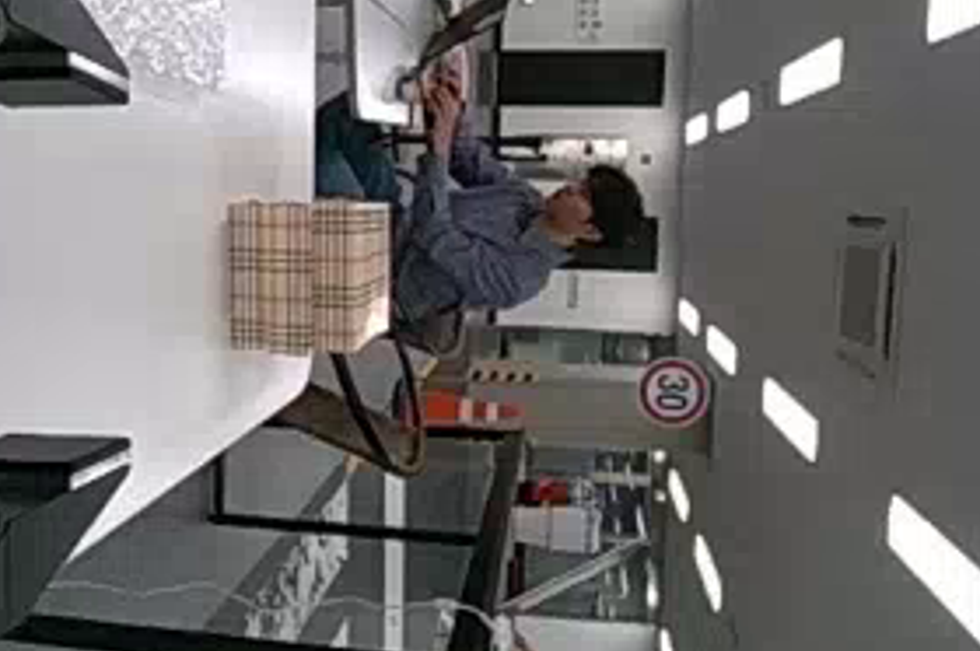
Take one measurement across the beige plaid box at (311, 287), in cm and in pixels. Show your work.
True size ≈ 10.1 cm
Edge pixels: (309, 205), (313, 352)
Size in pixels = sqrt((313 - 309)^2 + (352 - 205)^2) = 147 px
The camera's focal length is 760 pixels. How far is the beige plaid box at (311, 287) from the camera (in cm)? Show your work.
Depth = focal length * true size / size in pixels = 760 * 10.1 / 147 = 52.2 cm
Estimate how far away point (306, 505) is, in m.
3.156
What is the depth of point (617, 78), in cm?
841.7
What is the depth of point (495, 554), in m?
1.363
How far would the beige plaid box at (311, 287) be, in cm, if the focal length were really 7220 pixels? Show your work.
Depth = focal length * true size / size in pixels = 7220 * 10.1 / 147 = 496.1 cm
